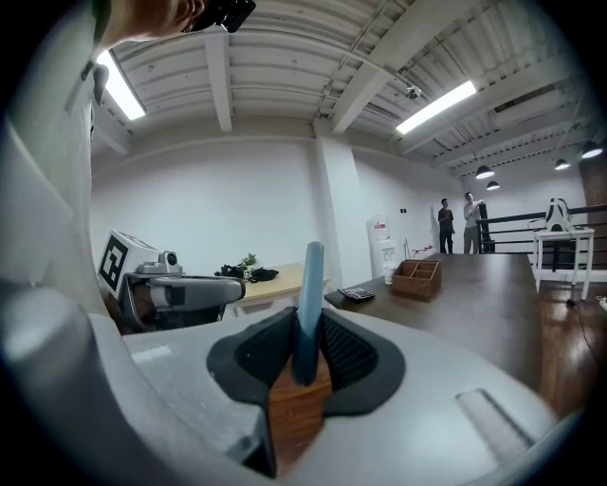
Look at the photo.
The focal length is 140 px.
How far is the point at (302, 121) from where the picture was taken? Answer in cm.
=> 191 centimetres
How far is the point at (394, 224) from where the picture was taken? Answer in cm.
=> 248 centimetres
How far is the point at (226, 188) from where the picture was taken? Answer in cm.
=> 164 centimetres
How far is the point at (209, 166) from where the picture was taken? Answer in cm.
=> 156 centimetres
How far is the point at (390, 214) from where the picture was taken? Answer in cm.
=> 246 centimetres
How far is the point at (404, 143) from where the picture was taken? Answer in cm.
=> 242 centimetres
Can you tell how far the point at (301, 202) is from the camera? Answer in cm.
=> 196 centimetres
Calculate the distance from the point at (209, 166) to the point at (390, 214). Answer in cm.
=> 304 centimetres
